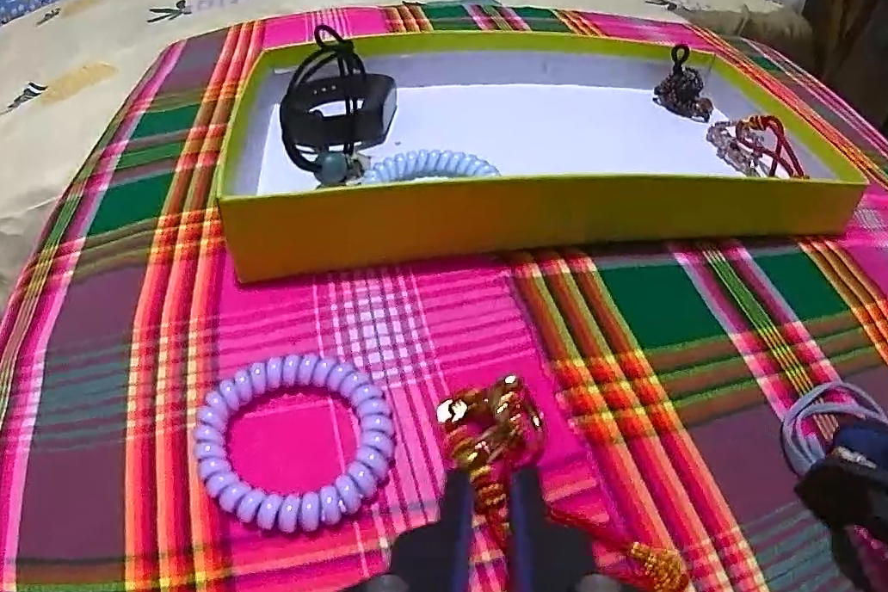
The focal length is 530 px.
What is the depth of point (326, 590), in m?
0.107
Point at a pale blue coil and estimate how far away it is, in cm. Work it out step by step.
Position in the image: (421, 163)
Endpoints: (368, 169), (485, 161)
Span in pixels = √((485 - 368)² + (169 - 161)²) = 117 px
Physical span ≈ 4.6 cm
Distance = focal length × physical span / span in pixels = 530 × 4.6 / 117 = 20.8 cm
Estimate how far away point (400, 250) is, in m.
0.167
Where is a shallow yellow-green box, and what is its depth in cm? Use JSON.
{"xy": [650, 155], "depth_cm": 24.0}
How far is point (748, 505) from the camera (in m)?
0.131
